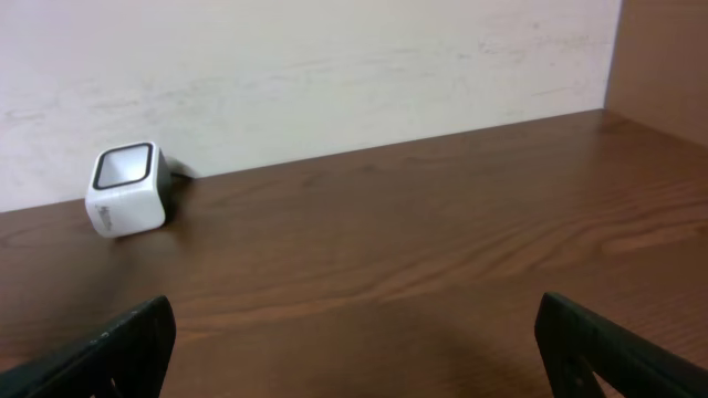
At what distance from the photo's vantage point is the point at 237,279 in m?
0.377

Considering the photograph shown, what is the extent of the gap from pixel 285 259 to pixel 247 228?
9.5 centimetres

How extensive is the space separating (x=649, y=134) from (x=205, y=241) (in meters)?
0.670

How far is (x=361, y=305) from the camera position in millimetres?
324

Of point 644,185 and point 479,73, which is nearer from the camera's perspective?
point 644,185

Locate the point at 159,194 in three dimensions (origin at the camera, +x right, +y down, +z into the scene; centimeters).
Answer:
(-25.1, -0.5, 46.9)

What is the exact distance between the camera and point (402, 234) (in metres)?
0.408

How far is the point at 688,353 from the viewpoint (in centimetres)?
25.0

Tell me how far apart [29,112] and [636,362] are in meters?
0.707

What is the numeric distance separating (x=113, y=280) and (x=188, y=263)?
83 millimetres

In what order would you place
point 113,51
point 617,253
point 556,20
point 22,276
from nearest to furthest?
point 617,253 < point 22,276 < point 113,51 < point 556,20

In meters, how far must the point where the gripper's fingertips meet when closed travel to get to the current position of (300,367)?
0.210

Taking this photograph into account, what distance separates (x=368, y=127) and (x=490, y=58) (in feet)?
0.740

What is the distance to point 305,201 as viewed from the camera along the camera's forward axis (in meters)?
0.500

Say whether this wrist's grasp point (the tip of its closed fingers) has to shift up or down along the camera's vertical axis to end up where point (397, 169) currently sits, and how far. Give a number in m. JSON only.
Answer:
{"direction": "up", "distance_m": 0.077}

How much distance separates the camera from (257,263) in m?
0.395

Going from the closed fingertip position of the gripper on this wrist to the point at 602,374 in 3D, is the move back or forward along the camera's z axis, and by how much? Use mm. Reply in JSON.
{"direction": "back", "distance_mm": 23}

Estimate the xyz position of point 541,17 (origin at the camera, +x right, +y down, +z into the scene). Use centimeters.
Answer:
(30.0, -28.4, 56.0)

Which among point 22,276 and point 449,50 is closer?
point 22,276

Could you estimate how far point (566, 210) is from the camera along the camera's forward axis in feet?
1.344

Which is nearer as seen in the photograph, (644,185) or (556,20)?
(644,185)

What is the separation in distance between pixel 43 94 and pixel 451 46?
1.993 ft

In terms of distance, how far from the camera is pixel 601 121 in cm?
61.9

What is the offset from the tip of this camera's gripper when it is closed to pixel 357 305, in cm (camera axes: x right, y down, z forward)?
(0.7, 6.3, 23.0)

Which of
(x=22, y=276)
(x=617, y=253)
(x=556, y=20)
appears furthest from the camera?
(x=556, y=20)

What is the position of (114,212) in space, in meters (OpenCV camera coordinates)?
(-0.298, 0.019, 0.450)

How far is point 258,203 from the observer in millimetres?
510
